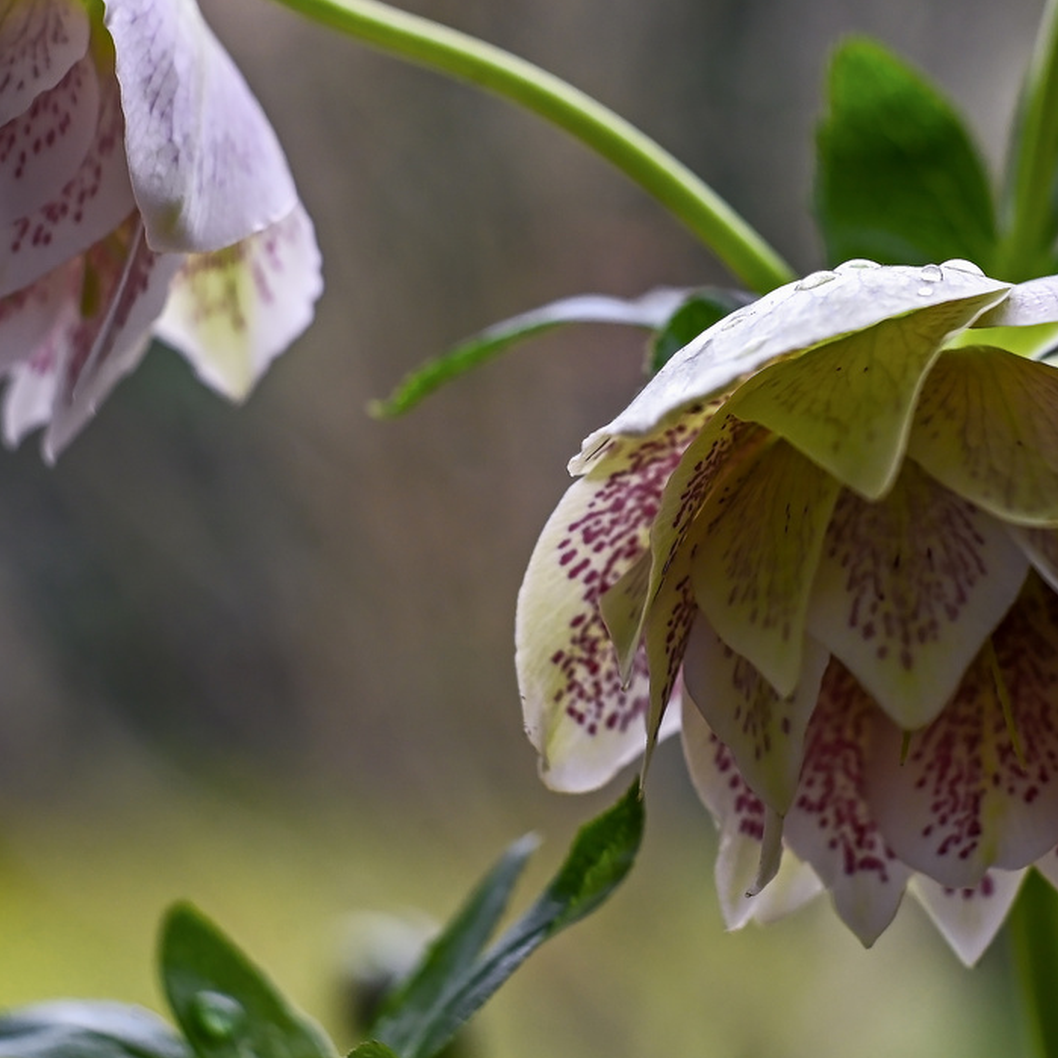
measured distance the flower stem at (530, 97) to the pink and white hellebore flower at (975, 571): 2 inches
